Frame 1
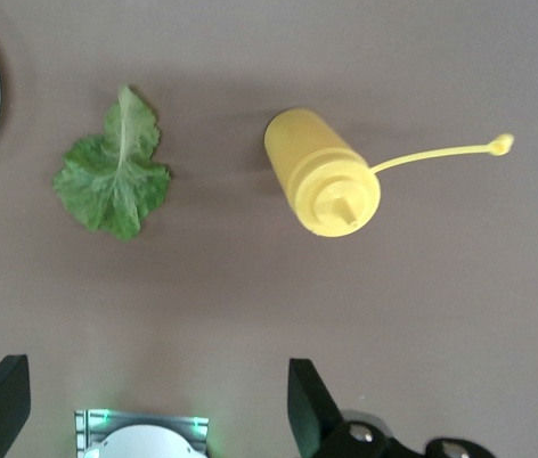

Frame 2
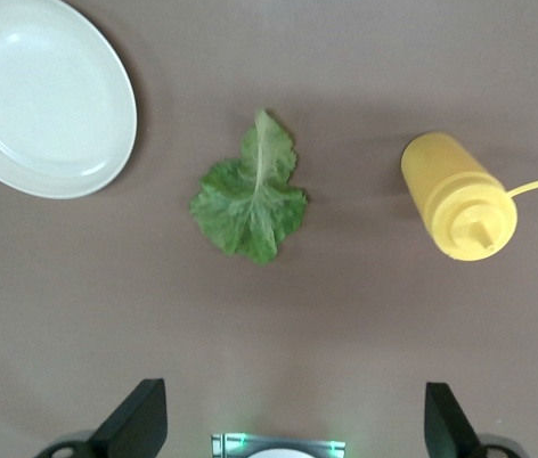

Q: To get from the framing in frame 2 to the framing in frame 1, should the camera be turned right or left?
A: Right
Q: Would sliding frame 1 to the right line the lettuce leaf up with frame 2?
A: Yes
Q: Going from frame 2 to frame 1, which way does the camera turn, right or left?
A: Right
